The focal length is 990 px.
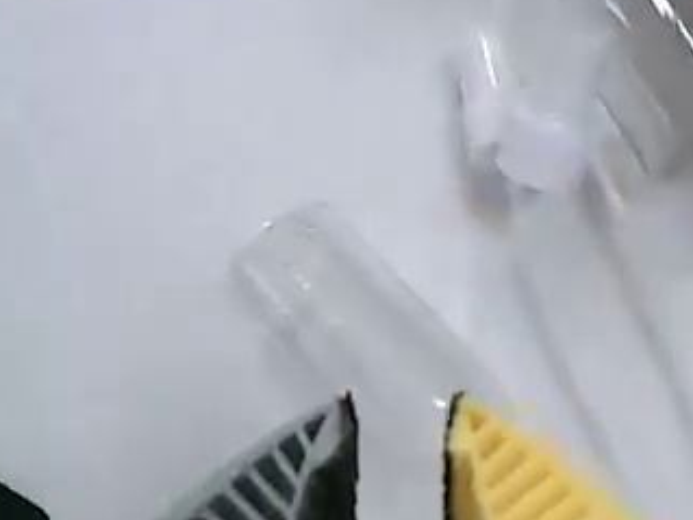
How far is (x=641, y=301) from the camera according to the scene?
0.843 feet

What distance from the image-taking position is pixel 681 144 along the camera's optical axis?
25.6 cm

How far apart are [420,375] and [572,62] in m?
0.098

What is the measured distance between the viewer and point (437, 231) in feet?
0.929

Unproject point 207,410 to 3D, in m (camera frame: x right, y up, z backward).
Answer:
(-0.044, -0.047, -0.313)

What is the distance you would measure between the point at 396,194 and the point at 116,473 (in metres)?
0.131

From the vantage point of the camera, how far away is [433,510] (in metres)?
0.278

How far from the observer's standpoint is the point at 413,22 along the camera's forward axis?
0.954ft

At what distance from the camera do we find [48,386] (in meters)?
0.340

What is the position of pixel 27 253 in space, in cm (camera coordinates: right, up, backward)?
(-10.9, 0.2, -34.8)

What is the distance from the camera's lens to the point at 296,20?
0.308m

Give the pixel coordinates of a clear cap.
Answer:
(322, 292)

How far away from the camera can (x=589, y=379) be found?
262 mm

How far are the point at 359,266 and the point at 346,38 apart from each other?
7.0 centimetres

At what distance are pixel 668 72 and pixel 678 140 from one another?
0.019 m
